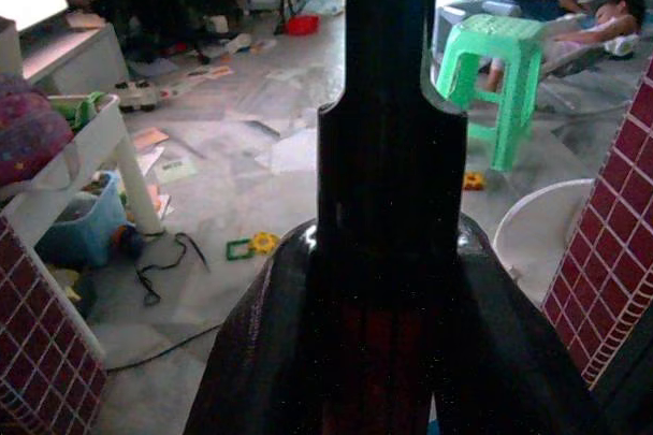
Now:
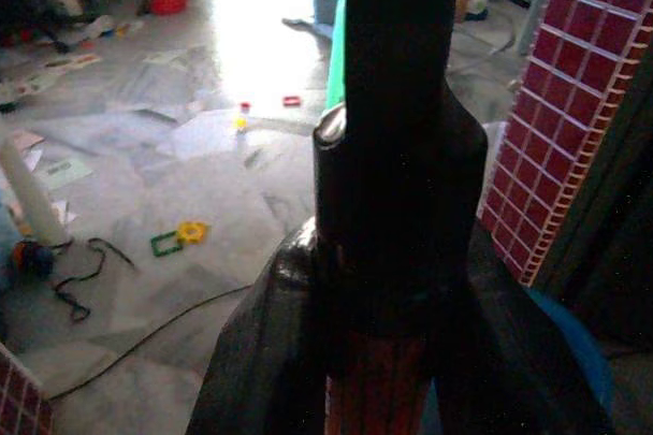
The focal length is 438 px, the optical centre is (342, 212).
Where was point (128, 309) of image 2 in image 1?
[190, 304]
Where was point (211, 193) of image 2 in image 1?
[291, 208]
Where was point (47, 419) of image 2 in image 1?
[98, 388]
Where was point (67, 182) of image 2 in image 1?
[174, 178]
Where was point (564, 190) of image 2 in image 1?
[648, 275]
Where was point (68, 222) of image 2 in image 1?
[165, 215]
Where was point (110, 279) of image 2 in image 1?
[184, 273]
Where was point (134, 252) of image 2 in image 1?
[210, 252]
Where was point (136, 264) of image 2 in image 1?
[209, 264]
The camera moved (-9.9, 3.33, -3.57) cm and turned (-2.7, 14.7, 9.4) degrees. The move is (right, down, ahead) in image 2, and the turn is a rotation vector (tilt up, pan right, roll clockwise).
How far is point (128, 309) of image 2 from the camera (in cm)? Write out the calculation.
In image 1: (190, 304)
Lens distortion: small
Corrected for the turn = (190, 304) rotated by (2.7, -14.7, -9.4) degrees = (70, 329)
Parallax in x = 70 - 128 = -58 px
Pixels from centre = 70 - 342 = -272 px
Depth = (focal length · move right - pixels from centre · move ahead) / parallax = (438 · (-9.9) - (-272) · (-3.57)) / (-58) = (-4336.2 - 971.04) / (-58) = -5307.24 / (-58) = 91.5 cm
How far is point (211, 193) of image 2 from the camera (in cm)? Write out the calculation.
In image 1: (291, 208)
Lens distortion: small
Corrected for the turn = (291, 208) rotated by (2.7, -14.7, -9.4) degrees = (170, 205)
Parallax in x = 170 - 211 = -41 px
Pixels from centre = 170 - 342 = -172 px
Depth = (focal length · move right - pixels from centre · move ahead) / parallax = (438 · (-9.9) - (-172) · (-3.57)) / (-41) = (-4336.2 - 614.04) / (-41) = -4950.24 / (-41) = 120.7 cm
